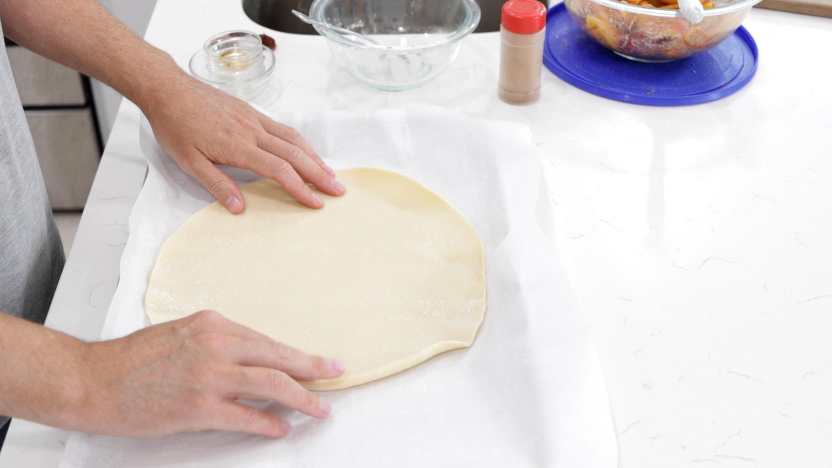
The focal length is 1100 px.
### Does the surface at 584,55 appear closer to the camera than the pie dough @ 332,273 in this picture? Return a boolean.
false

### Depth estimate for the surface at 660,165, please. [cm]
103 cm

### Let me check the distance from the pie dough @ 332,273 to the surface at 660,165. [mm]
331 mm

